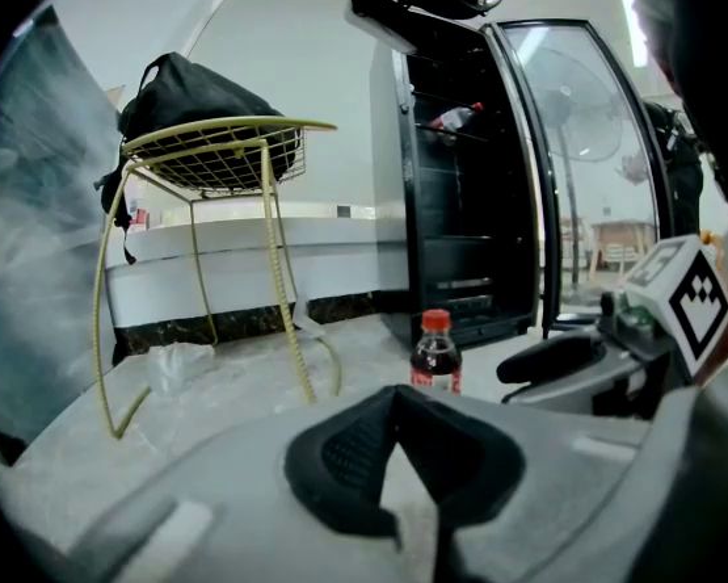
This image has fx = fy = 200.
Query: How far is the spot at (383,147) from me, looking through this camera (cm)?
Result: 43.8
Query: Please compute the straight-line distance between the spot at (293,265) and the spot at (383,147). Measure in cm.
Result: 45.5
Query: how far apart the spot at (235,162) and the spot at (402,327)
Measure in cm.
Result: 49.1
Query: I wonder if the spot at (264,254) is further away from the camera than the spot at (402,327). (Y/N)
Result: Y
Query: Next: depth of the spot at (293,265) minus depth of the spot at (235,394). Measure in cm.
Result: 33.2
